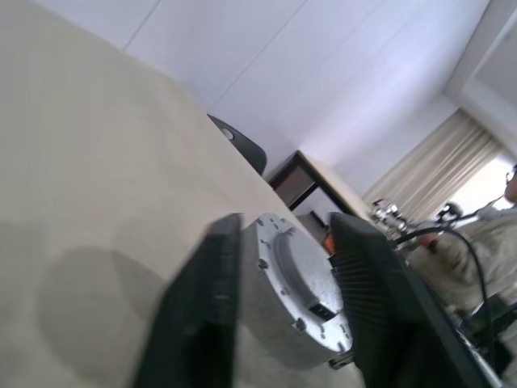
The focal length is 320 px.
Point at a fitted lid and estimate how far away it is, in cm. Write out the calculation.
Location: (303, 271)
Opposite edges: (263, 214), (309, 366)
Size in pixels = sqrt((309 - 263)**2 + (366 - 214)**2) = 159 px
True size ~ 9.4 cm
Depth = focal length * true size / size in pixels = 320 * 9.4 / 159 = 18.9 cm
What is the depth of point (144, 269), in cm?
25.2
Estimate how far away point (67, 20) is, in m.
0.561
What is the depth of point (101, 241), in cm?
24.0
